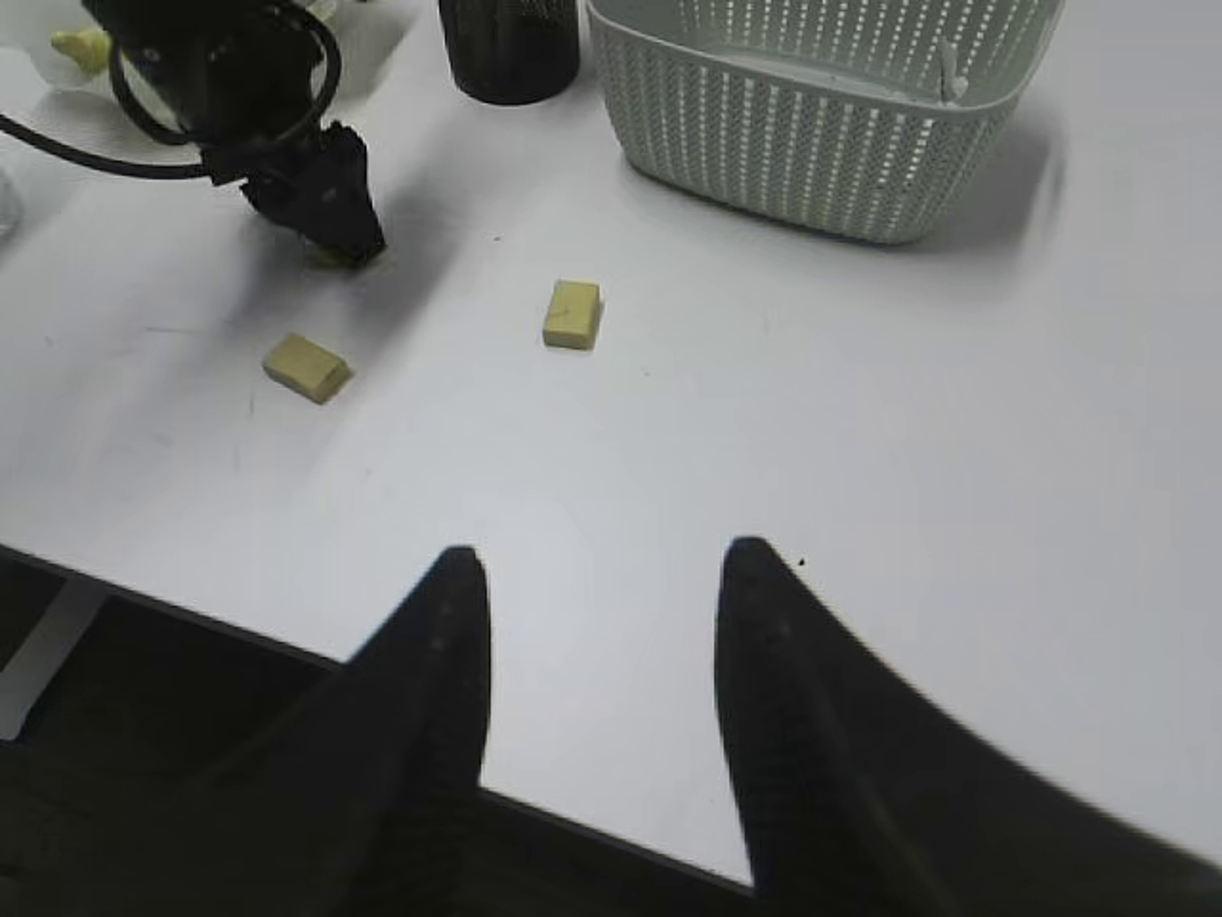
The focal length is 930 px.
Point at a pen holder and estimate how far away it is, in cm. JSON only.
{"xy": [508, 48], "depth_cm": 50.4}
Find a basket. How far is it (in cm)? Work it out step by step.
Pixel: (821, 115)
Edges: (611, 123), (1005, 123)
Span in the image = 1005 - 611 = 394 px
True span ≈ 18.0 cm
Depth = focal length · true span / span in the image = 930 · 18.0 / 394 = 42.5 cm
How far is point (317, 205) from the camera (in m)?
0.403
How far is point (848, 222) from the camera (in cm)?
44.2
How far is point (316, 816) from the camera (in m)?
0.065
